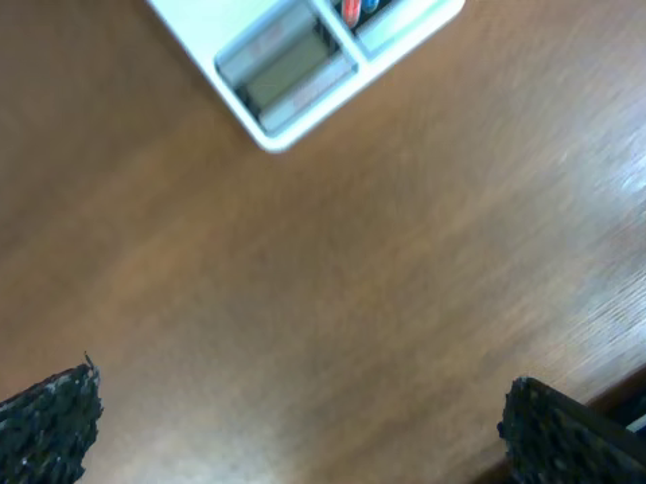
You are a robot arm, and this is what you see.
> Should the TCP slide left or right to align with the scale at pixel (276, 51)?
left
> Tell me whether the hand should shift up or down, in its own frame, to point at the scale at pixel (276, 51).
up
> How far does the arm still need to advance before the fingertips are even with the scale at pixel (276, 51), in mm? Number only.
207
